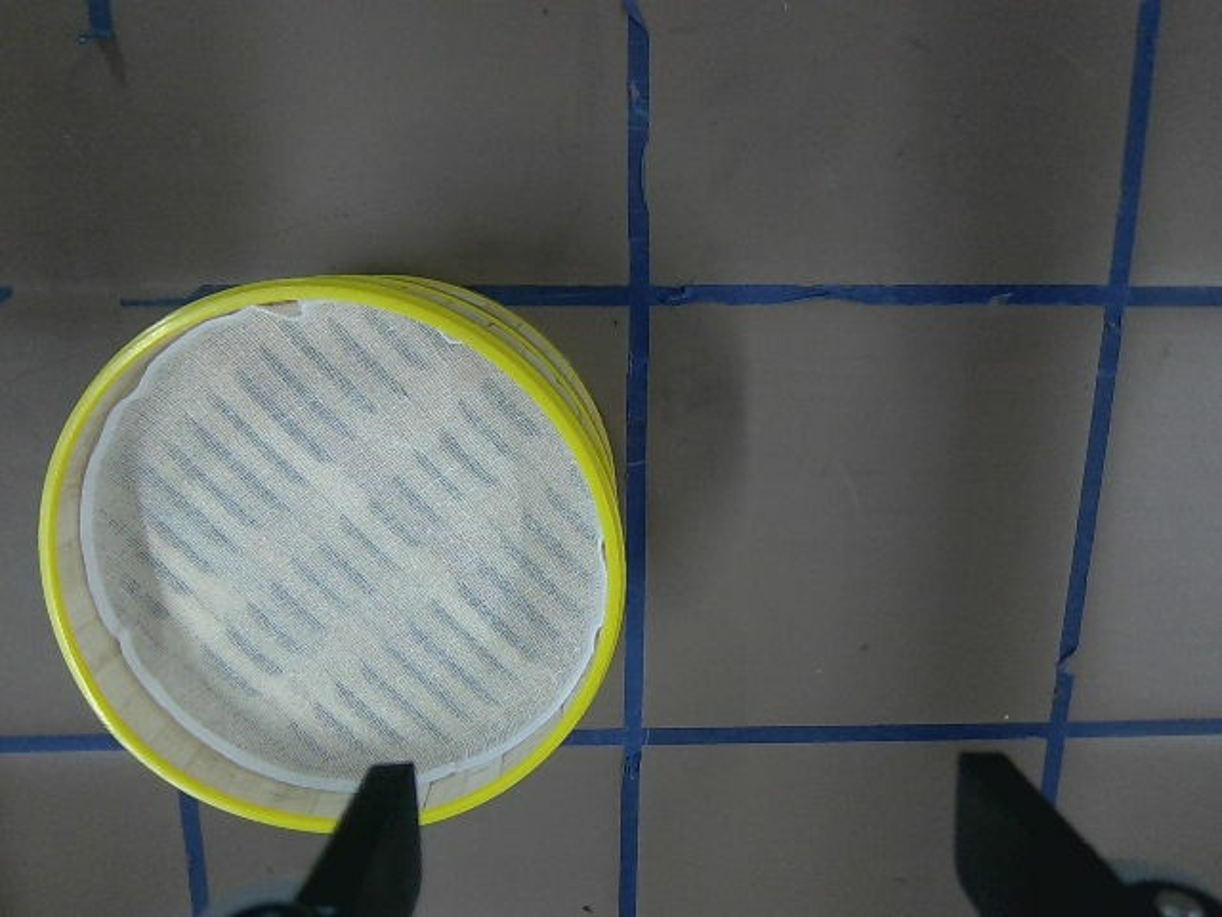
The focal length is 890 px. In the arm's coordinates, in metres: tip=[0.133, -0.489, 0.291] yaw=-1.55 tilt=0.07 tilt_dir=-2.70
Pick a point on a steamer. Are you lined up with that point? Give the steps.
Steamer: at (333, 629)
Where the gripper would land: (624, 474)
Gap right in the image ≈ -0.126 m
Gap up in the image ≈ -0.047 m
Image right, in the arm's axes = (cos(yaw), sin(yaw)) = (cos(-1.55), sin(-1.55)) = (0.021, -1.000)
Image up, in the arm's axes = (-sin(yaw), cos(yaw)) = (1.000, 0.021)
Move = gap right × image right + gap up × image up = -0.126 × (0.021, -1.000) + (-0.047) × (1.000, 0.021) = (-0.050, 0.125) m
Target = tip + move = (0.133, -0.489) + (-0.050, 0.125) = (0.083, -0.364) m
Length of the move = √((-0.050)² + 0.125²) = 0.135 m
Lined up (within 0.02 m)? 0.135 ≥ 0.02, so no
